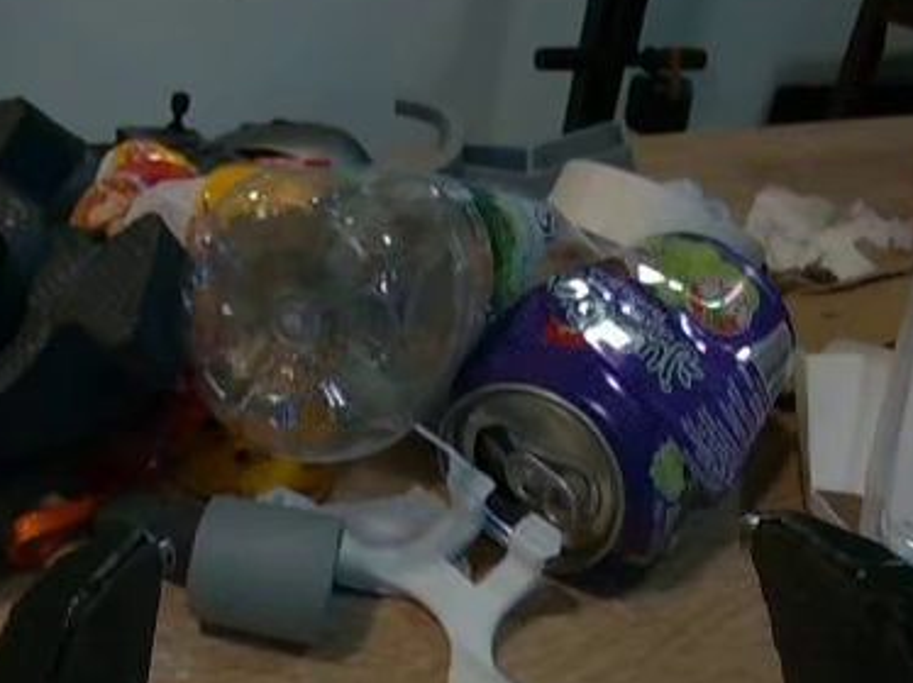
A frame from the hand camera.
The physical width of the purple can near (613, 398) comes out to 0.07 meters.
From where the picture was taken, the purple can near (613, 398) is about 0.23 meters away.
